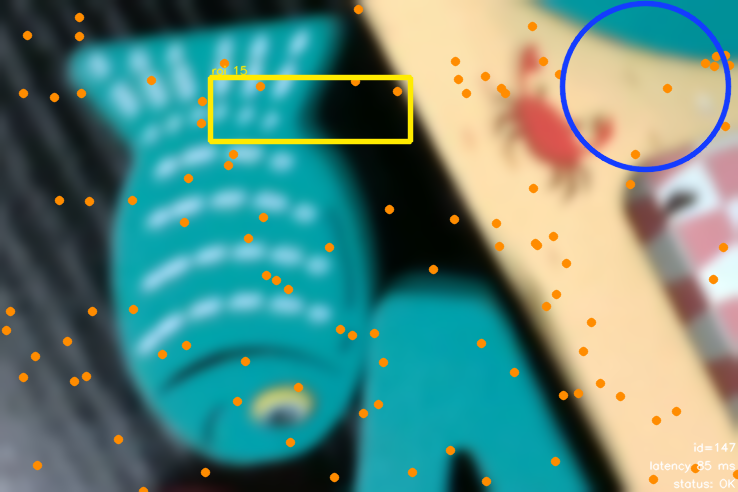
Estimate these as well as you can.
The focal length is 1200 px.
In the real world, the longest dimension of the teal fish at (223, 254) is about 39 mm.
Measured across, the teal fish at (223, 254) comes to 23 mm.
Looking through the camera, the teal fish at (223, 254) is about 105 mm away.
